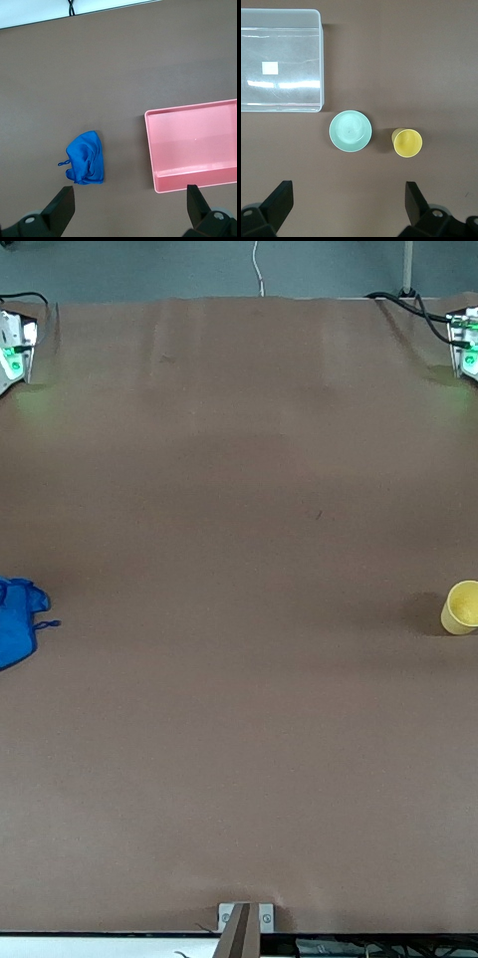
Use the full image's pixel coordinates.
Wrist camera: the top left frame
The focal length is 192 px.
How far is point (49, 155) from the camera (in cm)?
65.6
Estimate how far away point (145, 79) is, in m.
0.641
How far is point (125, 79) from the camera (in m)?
0.641
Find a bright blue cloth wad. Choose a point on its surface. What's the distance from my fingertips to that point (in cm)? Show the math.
Where the fingertips would meet: pixel (130, 188), depth ≈ 16.4 cm
Bright blue cloth wad: pixel (85, 158), depth ≈ 62.1 cm
Ahead = object depth − fingertip depth = 62.1 − 16.4 = 45.7 cm
Right of the fingertips ≈ -17.7 cm
Down from the fingertips ≈ 6.7 cm
Total distance = √(ahead² + right² + down²) = √(45.7² + (-17.7)² + 6.7²) = 49.5 cm
